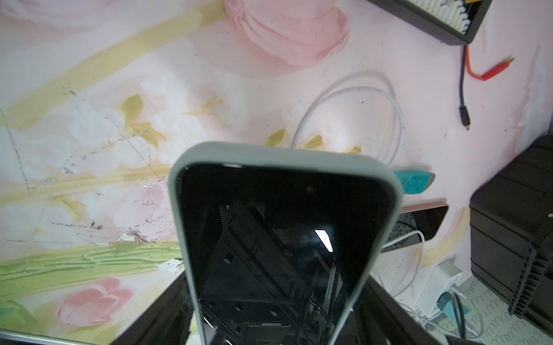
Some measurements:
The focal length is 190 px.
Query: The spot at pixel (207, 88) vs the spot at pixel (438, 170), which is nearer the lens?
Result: the spot at pixel (207, 88)
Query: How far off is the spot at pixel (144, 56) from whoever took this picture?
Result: ~13.1 cm
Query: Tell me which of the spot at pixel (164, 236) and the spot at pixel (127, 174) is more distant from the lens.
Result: the spot at pixel (164, 236)
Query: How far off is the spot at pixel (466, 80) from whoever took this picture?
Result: ~24.2 cm
